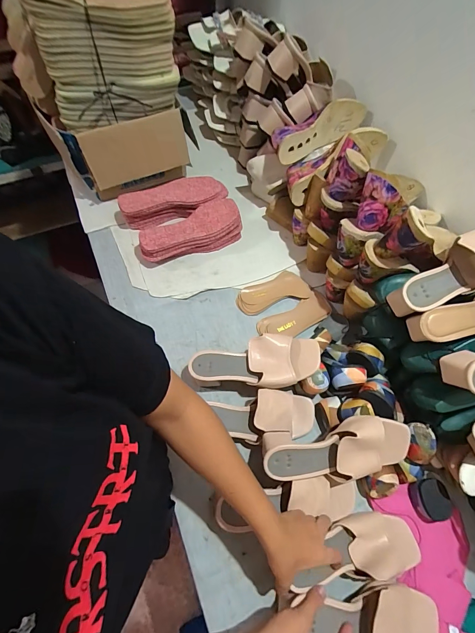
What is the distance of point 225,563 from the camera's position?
1.587ft

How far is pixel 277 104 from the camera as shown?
0.69 meters

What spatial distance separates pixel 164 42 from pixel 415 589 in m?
1.00

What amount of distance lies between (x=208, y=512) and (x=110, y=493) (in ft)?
1.17

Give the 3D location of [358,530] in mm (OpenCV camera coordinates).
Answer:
(194, 341, 492)

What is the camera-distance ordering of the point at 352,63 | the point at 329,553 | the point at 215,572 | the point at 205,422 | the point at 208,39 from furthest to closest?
the point at 352,63 → the point at 208,39 → the point at 215,572 → the point at 329,553 → the point at 205,422

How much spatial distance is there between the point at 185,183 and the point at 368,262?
0.48 m

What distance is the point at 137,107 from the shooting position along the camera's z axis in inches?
24.76

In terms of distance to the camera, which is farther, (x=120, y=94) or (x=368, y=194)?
(x=120, y=94)

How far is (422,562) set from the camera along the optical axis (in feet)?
1.63

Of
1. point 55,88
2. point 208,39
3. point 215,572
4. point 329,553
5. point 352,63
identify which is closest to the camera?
point 329,553

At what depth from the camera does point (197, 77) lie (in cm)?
92.9

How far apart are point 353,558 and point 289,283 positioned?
511 millimetres

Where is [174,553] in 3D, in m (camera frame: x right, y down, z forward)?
(-0.200, 0.753, 0.978)

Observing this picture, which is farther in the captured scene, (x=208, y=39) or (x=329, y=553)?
(x=208, y=39)

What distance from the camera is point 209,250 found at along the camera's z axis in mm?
738

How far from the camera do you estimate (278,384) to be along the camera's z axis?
21.65 inches

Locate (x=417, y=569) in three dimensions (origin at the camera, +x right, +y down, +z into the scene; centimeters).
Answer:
(28.8, 40.4, 49.2)

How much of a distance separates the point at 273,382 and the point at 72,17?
0.67 metres

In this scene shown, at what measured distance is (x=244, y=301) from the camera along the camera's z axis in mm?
685

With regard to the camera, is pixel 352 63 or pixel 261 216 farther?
pixel 352 63

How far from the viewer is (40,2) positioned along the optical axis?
1.491 ft

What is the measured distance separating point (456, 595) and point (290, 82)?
1.00 m
